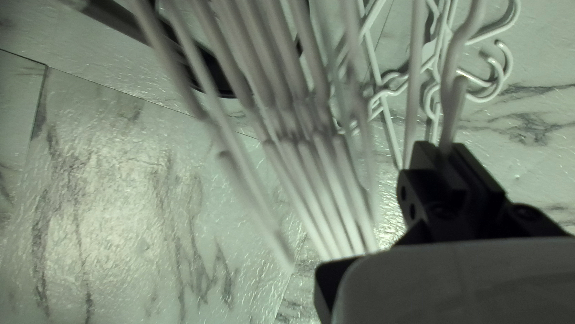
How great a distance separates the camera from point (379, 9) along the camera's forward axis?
0.363 meters

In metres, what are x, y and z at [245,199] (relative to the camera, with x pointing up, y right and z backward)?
(-0.041, -0.045, -0.387)

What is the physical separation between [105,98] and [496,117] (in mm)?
414

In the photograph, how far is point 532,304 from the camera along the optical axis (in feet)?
0.222

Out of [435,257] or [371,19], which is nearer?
[435,257]

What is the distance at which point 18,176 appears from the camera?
0.377 metres

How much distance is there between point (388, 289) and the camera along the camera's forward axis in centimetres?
7.3

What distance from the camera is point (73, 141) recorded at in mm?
374

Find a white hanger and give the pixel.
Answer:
[450, 113]

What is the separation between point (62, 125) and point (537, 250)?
414 millimetres

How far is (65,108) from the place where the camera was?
0.368 meters

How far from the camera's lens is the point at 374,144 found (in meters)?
0.385

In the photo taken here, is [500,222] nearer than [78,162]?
Yes

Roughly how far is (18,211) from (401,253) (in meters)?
0.436

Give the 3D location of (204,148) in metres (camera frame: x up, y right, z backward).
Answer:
(0.015, -0.087, -0.380)

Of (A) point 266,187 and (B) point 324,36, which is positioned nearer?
(B) point 324,36

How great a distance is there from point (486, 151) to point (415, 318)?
1.246 ft

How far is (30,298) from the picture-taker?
1.303ft
